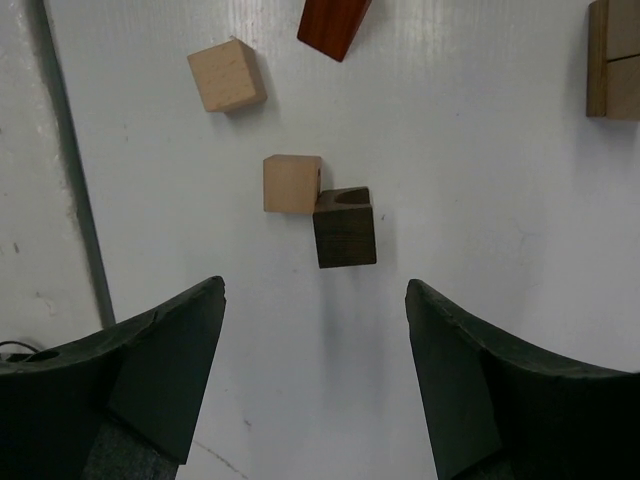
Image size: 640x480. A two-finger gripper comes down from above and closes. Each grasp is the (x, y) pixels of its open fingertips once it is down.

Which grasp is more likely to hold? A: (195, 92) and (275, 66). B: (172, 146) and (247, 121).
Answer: A

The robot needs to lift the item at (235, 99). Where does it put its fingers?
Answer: [[193, 94], [277, 66]]

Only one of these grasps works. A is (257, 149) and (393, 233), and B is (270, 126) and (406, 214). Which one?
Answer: A

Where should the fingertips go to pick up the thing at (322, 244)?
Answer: [[285, 264], [384, 149]]

